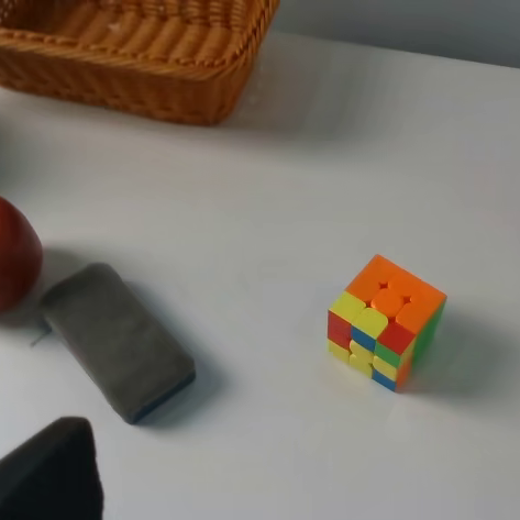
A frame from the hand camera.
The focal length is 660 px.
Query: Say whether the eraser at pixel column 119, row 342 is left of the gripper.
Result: Yes.
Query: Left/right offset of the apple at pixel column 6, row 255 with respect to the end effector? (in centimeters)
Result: Just about 21.2 cm left.
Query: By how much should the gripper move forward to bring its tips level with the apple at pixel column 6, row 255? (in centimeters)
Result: About 30.2 cm along the axis.
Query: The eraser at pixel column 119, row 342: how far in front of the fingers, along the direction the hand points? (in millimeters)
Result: 277 mm from the fingertips.
